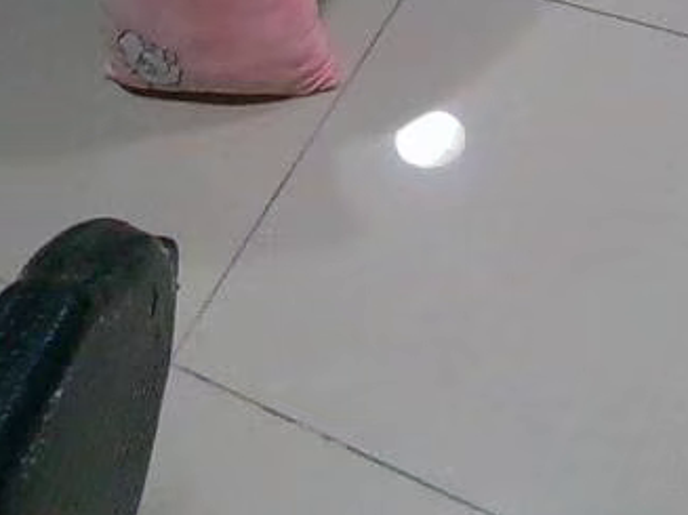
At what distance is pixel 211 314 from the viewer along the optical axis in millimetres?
833

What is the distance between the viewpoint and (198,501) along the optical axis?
0.746 meters

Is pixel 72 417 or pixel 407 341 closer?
pixel 72 417

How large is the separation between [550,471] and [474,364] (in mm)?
114

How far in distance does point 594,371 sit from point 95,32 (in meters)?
0.708

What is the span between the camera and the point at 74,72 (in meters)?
1.012

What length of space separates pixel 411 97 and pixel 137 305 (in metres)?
0.862

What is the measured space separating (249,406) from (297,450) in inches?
2.41

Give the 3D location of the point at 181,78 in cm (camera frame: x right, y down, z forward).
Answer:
(-17.6, -19.5, 92.7)

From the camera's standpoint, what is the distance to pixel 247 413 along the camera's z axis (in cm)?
78.0

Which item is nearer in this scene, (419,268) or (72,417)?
(72,417)

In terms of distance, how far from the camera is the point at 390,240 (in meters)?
0.848

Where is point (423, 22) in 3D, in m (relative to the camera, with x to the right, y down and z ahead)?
(0.094, -0.277, 0.978)

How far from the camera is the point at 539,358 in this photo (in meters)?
0.771

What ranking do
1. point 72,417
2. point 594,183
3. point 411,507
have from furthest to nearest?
point 594,183 → point 411,507 → point 72,417

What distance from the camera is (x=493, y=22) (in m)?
0.965

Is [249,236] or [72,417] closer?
[72,417]

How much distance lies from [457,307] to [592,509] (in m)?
0.213

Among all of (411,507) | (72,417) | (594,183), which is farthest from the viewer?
(594,183)

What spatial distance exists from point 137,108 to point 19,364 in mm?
944

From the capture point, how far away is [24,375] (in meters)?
0.068

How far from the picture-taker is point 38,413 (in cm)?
6.7

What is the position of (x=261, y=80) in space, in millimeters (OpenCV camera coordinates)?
(-88, -192, 917)
